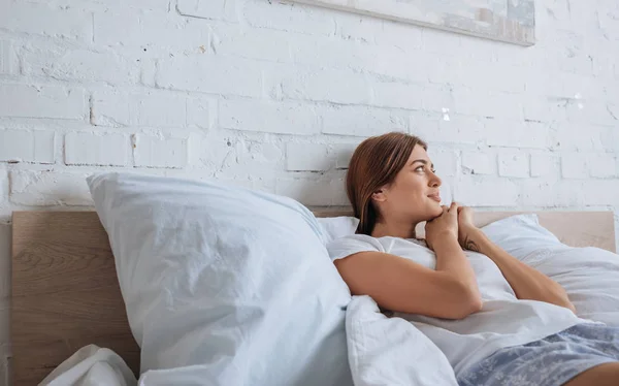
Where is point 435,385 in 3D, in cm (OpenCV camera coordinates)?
(18, 28, 80)

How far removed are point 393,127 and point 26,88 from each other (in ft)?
2.95

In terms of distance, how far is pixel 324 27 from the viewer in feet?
4.66

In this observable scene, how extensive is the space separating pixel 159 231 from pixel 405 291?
45cm

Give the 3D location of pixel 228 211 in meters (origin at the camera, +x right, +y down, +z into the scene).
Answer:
(-0.14, 0.03, 0.95)

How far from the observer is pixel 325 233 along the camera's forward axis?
123cm

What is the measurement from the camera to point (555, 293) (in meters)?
1.11

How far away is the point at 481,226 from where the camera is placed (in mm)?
1515

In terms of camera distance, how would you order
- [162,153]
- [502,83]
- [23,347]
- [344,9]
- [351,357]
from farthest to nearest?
[502,83] → [344,9] → [162,153] → [23,347] → [351,357]

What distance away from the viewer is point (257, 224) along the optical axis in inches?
37.3

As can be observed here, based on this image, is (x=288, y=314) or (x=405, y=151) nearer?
(x=288, y=314)

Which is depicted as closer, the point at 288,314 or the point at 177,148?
the point at 288,314

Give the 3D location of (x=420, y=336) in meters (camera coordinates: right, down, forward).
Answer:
(0.18, 0.24, 0.90)

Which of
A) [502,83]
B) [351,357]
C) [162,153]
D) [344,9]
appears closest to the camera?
[351,357]

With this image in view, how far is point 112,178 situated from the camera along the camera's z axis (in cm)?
100

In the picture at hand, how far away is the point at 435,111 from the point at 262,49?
1.79 feet

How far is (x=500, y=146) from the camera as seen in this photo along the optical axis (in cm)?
167

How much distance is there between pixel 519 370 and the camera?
83cm

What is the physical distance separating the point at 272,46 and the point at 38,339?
0.82 meters

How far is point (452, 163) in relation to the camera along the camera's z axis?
1.59 m

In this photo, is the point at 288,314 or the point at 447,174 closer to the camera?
the point at 288,314

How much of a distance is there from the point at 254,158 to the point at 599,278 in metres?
0.81

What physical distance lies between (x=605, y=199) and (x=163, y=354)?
1595 mm
